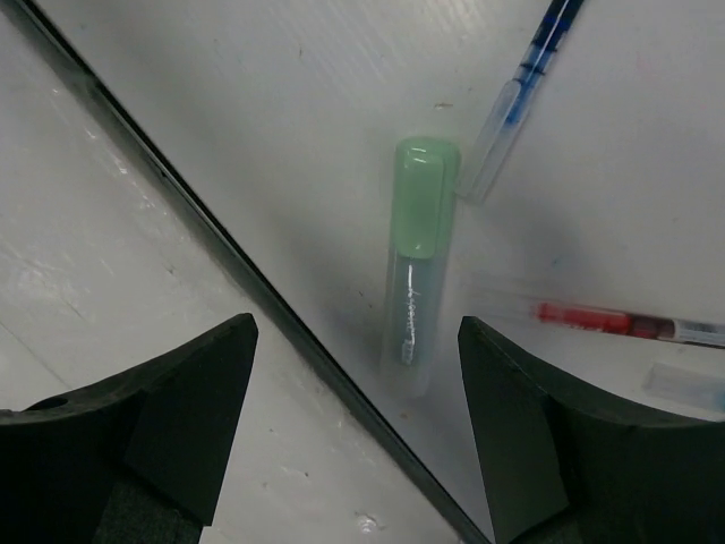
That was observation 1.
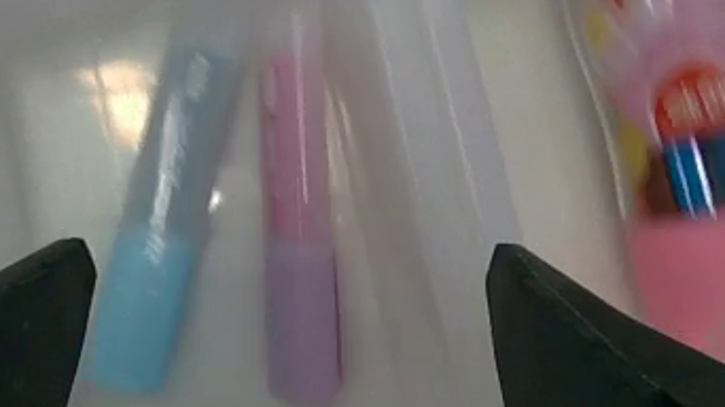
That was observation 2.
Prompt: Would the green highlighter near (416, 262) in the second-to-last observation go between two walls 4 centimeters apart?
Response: Yes

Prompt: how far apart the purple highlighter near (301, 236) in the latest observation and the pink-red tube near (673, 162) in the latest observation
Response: 10.3 centimeters or so.

